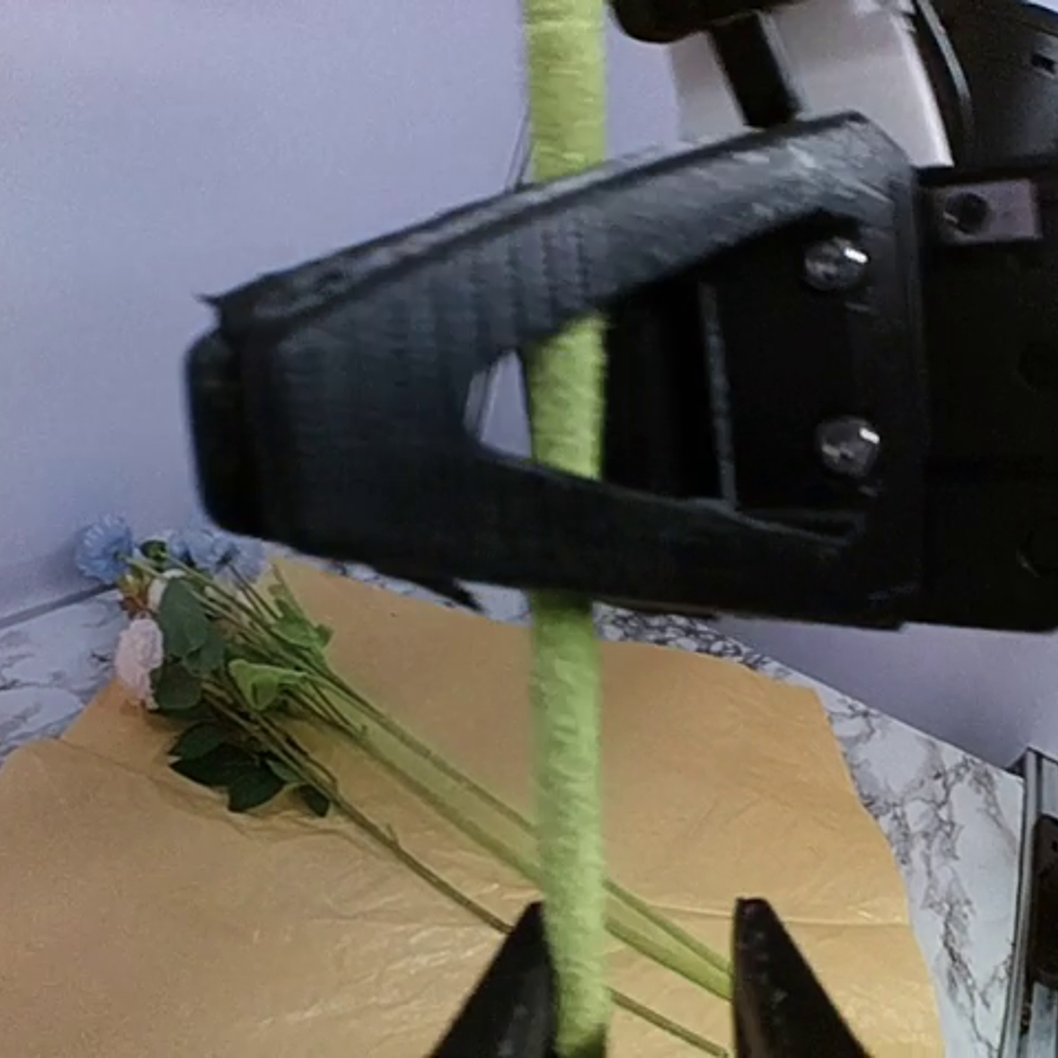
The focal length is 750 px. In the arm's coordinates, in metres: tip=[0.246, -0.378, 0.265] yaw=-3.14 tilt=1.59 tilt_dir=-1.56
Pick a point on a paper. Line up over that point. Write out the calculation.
Paper: pixel (111, 915)
Going straight down, the gripper lands at: (648, 930)
Error right in the picture ~ -0.201 m
Error up in the picture ~ 0.109 m
Picture right, in the arm's axes = (cos(yaw), sin(yaw)) = (cos(-3.14), sin(-3.14)) = (-1.000, -0.002)
Picture up, in the arm's axes = (-sin(yaw), cos(yaw)) = (0.002, -1.000)
Move = error right * picture right + error up * picture up = -0.201 * (-1.000, -0.002) + 0.109 * (0.002, -1.000) = (0.201, -0.109) m
New position = tip + move = (0.246, -0.378) + (0.201, -0.109) = (0.447, -0.487) m
Distance to move = sqrt(0.201**2 + (-0.109)**2) = 0.229 m
Lined up to begin with (within 0.02 m)? 0.229 >= 0.02, so no
